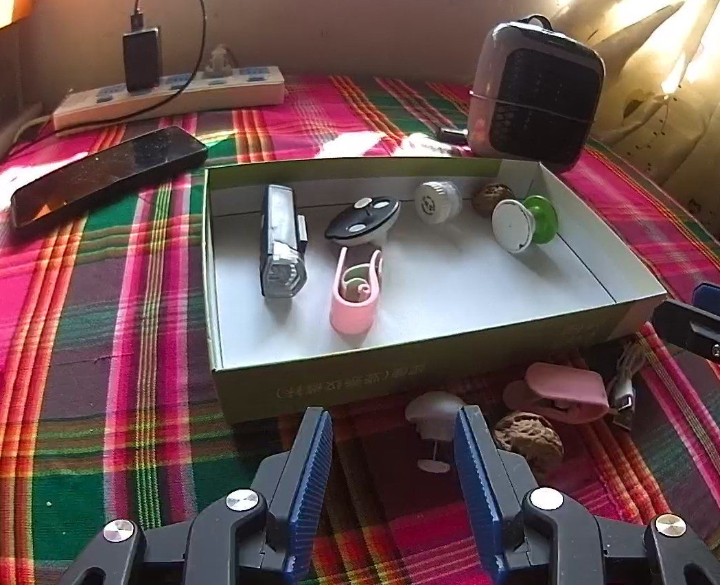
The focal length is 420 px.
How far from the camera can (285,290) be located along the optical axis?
0.664ft

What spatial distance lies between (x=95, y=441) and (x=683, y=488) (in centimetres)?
27.4

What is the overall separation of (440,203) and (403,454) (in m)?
0.155

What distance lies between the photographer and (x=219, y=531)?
6.7 cm

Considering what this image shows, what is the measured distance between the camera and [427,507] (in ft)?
0.469

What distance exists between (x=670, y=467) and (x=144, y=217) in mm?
339

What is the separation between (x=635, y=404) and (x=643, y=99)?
618 mm

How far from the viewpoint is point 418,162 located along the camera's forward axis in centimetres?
26.7

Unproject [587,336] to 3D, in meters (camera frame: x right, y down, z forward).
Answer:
(0.117, 0.022, 0.196)

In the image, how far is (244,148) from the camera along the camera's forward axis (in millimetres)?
323

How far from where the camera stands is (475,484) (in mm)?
83

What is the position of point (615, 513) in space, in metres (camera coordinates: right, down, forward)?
(0.110, 0.096, 0.141)

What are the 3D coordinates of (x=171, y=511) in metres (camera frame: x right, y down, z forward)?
(-0.071, 0.079, 0.129)

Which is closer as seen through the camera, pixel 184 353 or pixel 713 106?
pixel 184 353

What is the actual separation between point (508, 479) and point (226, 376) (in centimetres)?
9.4

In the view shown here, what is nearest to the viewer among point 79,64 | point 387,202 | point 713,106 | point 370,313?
point 370,313

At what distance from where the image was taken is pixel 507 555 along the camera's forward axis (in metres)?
0.062

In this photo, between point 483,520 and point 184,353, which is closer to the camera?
point 483,520

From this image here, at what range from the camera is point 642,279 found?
21.5cm

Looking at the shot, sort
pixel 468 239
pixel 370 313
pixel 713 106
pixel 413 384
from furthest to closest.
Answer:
pixel 713 106
pixel 468 239
pixel 370 313
pixel 413 384

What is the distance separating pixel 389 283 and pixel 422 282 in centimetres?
1.9

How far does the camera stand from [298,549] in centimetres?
7.0

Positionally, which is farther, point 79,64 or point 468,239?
point 79,64
